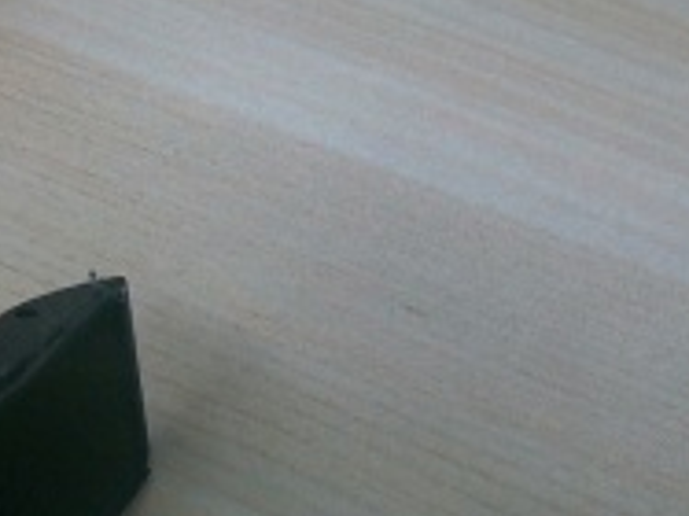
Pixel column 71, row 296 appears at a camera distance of eight centimetres.
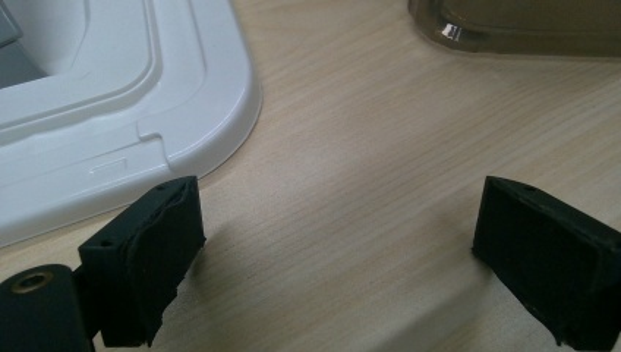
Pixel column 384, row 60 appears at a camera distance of fourteen centimetres.
